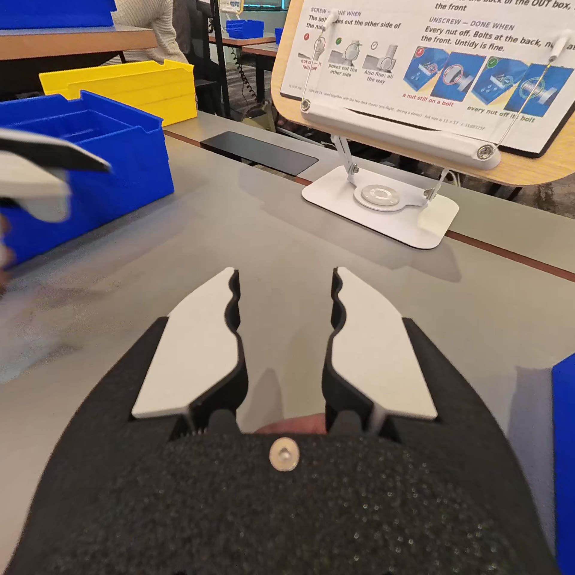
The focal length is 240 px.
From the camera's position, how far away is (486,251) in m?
0.332

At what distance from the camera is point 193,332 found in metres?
0.083

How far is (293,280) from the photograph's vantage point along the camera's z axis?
284 mm

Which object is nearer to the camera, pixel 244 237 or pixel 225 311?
pixel 225 311

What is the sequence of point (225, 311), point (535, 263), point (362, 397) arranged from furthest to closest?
1. point (535, 263)
2. point (225, 311)
3. point (362, 397)

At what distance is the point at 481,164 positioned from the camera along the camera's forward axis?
223 millimetres

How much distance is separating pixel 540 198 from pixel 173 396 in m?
2.854

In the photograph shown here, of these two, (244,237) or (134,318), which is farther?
(244,237)

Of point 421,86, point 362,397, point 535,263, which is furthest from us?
point 535,263

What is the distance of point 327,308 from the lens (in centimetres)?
26.0

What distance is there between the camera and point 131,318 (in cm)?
24.2

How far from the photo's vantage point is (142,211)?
1.178 feet

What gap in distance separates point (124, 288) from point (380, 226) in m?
0.340

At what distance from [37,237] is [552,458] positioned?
0.530 m

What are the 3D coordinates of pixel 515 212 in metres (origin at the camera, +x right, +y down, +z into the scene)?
(0.375, -0.123, 0.397)

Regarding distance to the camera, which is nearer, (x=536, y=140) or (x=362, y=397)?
(x=362, y=397)

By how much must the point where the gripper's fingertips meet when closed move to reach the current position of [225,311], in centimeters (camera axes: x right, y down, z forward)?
(-2.3, 1.9, -5.0)

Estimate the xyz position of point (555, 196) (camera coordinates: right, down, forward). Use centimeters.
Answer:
(216.1, -73.3, 194.6)

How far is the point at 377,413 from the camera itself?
0.203 feet

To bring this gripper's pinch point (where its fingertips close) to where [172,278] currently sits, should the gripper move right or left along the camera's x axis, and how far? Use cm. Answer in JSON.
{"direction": "left", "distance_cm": 13.2}

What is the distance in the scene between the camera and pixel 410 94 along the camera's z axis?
24.4 cm

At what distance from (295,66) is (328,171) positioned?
0.644 ft

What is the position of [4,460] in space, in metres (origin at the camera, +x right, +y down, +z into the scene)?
(-0.195, 0.119, 0.166)

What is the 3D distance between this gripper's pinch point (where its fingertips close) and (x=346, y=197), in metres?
0.311

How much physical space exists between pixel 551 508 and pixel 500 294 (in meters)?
0.197

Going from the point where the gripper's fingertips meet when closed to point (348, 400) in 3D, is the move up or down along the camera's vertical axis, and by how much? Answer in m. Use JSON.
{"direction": "down", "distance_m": 0.042}

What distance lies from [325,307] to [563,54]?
283 millimetres
